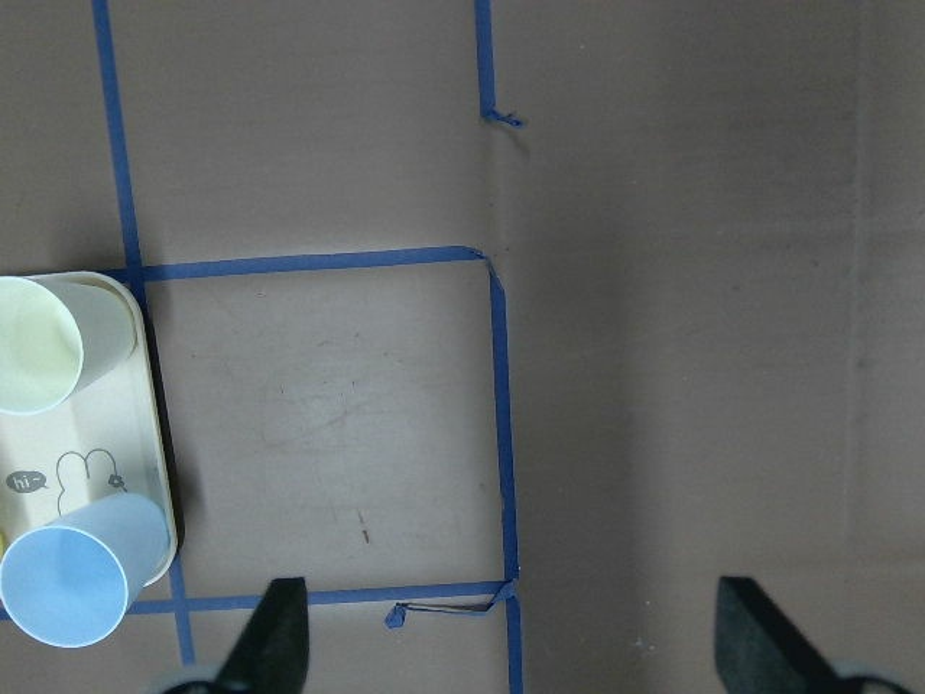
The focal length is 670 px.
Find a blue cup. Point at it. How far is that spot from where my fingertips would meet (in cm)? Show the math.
Where the fingertips would meet: at (518, 590), depth ≈ 16.0 cm
Blue cup: at (72, 574), depth ≈ 44.2 cm
Ahead = object depth − fingertip depth = 44.2 − 16.0 = 28.2 cm
Right of the fingertips ≈ -27.2 cm
Down from the fingertips ≈ 9.1 cm
Straight-line distance = √(ahead² + right² + down²) = √(28.2² + (-27.2)² + 9.1²) = 40.2 cm
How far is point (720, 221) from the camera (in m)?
0.440
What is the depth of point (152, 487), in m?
0.469
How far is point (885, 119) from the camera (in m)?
0.430
